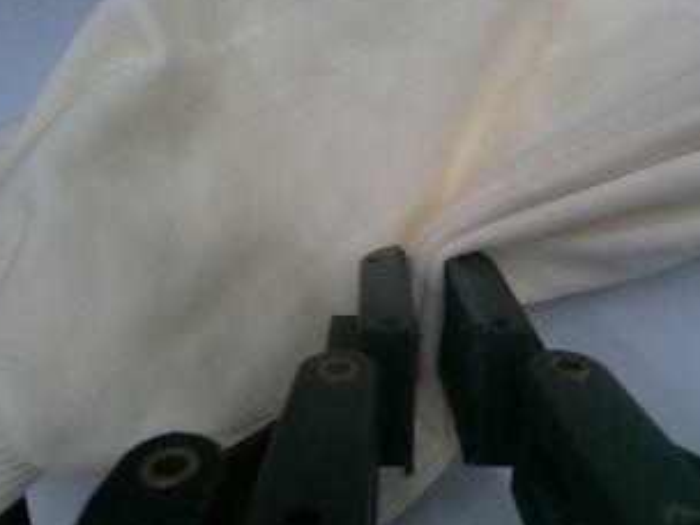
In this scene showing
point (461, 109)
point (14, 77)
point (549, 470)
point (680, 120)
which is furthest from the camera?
point (14, 77)

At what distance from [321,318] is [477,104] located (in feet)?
0.201

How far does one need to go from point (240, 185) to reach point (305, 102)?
1.09 inches

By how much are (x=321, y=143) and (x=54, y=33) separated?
13.7 cm

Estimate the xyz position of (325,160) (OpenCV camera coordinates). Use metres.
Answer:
(-0.006, -0.024, 0.119)

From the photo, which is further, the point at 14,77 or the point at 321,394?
the point at 14,77

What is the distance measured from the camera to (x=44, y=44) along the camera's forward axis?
0.190 meters

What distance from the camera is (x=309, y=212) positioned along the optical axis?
0.374ft

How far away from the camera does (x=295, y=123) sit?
125 millimetres

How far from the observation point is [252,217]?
115 millimetres

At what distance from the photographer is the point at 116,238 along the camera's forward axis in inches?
4.53

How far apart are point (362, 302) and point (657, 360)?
7.5 centimetres

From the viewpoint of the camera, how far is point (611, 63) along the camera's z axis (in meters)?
0.106

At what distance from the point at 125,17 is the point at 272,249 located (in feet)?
0.306

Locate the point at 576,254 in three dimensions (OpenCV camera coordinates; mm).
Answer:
(44, -2, 95)

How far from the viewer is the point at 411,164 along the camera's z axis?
0.367ft

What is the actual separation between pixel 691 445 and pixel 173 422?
0.109 meters

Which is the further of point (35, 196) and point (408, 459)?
point (35, 196)

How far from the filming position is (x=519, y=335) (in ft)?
0.236

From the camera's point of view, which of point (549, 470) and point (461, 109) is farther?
point (461, 109)

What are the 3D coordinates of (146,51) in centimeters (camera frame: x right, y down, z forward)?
(-5.7, -6.0, 14.4)

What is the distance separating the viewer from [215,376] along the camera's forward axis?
0.343ft

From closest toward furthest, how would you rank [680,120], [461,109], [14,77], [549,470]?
[549,470], [680,120], [461,109], [14,77]
